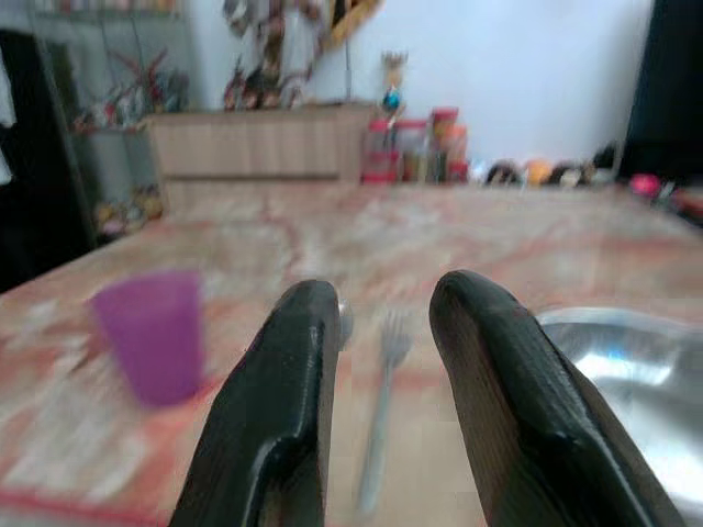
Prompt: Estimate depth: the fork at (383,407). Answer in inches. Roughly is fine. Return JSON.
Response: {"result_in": 12}

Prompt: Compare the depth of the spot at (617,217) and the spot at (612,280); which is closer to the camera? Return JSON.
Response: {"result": "spot at (612,280)"}

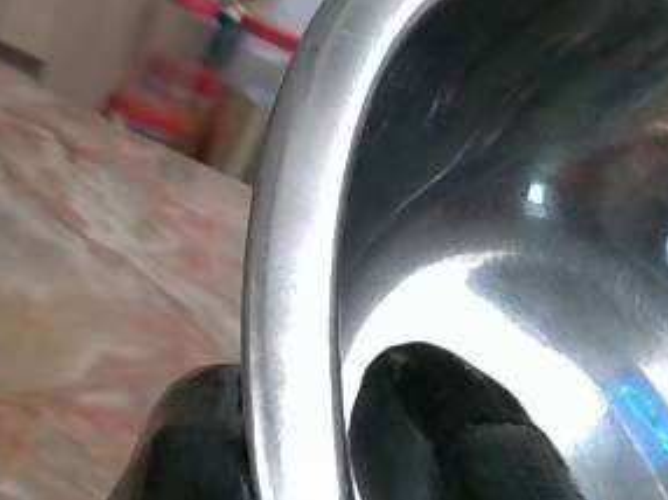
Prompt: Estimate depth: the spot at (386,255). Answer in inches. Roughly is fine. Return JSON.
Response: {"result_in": 5}

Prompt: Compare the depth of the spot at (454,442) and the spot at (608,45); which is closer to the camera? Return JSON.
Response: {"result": "spot at (454,442)"}

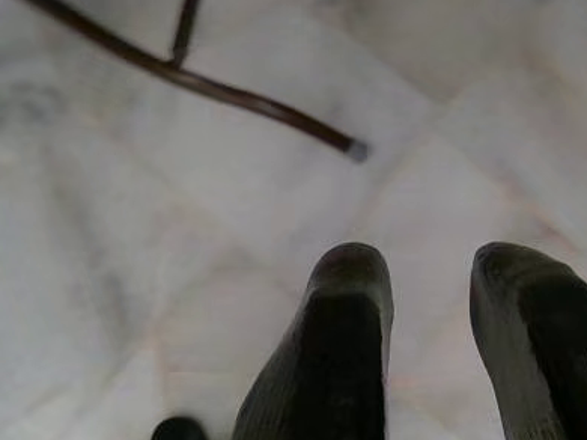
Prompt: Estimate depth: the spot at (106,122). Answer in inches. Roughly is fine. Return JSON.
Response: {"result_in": 34}

